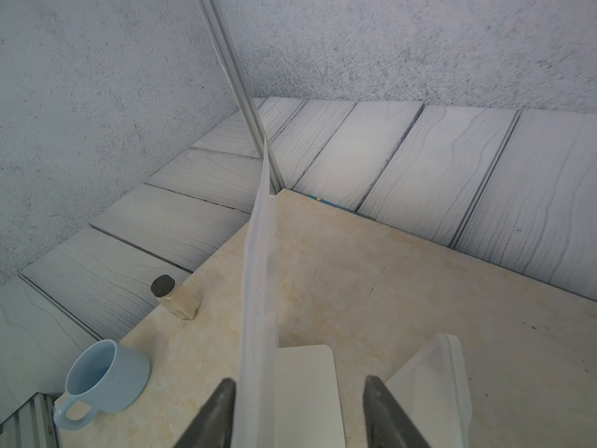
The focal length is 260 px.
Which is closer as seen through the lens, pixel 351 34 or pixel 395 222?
pixel 351 34

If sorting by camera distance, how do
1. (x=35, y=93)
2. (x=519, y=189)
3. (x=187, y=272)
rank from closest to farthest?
(x=519, y=189) < (x=35, y=93) < (x=187, y=272)

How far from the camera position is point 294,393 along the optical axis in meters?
0.374

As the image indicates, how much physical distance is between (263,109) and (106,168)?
0.363 meters

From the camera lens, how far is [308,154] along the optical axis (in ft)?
2.095

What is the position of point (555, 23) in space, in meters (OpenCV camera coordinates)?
(0.268, -0.195, 0.274)

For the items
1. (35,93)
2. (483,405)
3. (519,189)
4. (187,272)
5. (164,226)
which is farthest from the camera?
(187,272)

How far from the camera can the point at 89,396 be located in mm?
401

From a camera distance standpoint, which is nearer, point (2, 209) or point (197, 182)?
point (2, 209)

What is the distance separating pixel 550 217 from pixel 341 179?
1.210 ft

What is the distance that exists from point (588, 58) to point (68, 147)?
73.4 cm

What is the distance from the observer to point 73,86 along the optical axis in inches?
17.58

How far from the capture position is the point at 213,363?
45.6 centimetres

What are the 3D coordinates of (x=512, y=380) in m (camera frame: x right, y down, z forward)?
(0.286, 0.195, 0.328)

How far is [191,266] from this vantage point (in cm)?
67.3

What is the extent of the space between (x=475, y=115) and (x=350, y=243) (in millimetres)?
295

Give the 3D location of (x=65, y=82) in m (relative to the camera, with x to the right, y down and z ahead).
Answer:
(-0.385, -0.218, 0.437)

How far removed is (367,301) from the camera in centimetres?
45.6

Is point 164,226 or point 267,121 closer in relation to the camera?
point 164,226

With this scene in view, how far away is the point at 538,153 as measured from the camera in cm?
34.0

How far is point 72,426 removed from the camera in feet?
1.341

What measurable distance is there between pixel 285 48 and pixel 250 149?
0.868 feet

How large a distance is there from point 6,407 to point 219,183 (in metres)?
0.585
